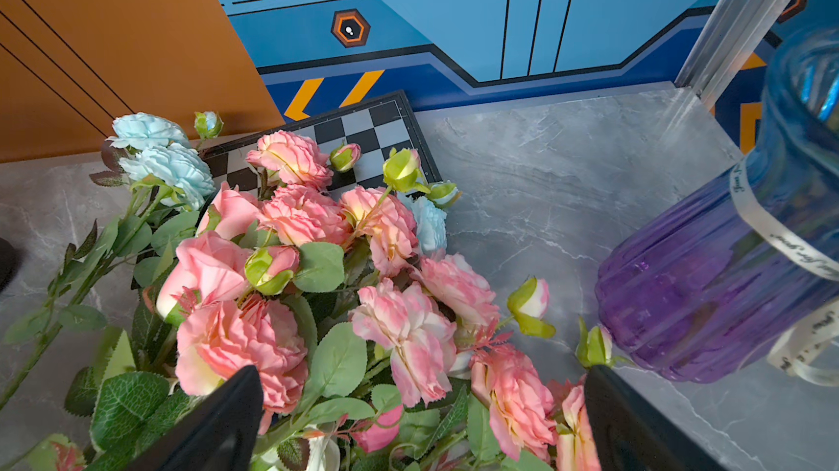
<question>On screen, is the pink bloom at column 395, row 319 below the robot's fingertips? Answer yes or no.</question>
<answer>no</answer>
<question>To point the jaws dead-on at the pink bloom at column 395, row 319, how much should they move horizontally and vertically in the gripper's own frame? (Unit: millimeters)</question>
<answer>17 mm to the left and 56 mm down</answer>
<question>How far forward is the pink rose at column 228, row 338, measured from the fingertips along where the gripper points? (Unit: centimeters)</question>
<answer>6.2 cm</answer>
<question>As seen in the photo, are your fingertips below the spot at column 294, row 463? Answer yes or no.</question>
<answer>no</answer>
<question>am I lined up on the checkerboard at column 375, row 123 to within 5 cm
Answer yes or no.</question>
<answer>no</answer>
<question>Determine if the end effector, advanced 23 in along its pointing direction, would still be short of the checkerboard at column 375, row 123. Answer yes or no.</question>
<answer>no</answer>
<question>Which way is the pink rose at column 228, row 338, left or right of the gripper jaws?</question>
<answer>left</answer>
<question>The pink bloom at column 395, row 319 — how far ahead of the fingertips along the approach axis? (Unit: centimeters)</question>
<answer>7.7 cm</answer>
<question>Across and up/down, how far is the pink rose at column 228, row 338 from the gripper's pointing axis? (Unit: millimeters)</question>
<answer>104 mm to the left and 54 mm down</answer>
